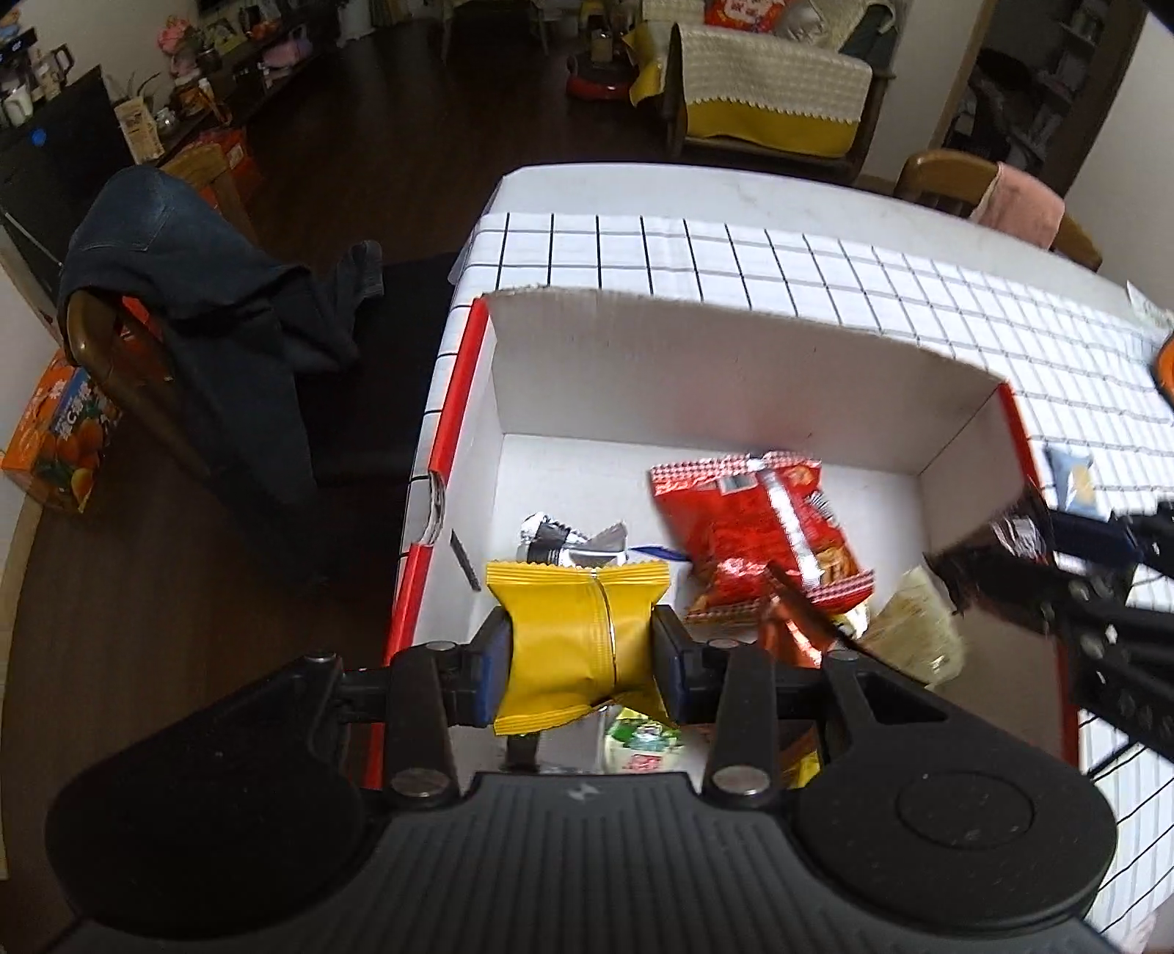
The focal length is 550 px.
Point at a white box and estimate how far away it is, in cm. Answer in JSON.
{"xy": [572, 392], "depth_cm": 27.5}
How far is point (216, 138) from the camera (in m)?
1.46
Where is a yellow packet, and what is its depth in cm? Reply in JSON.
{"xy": [580, 624], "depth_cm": 13.0}
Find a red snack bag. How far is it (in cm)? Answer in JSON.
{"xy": [743, 511], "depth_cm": 26.8}
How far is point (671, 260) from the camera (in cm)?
37.7
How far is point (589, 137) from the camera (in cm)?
178.4
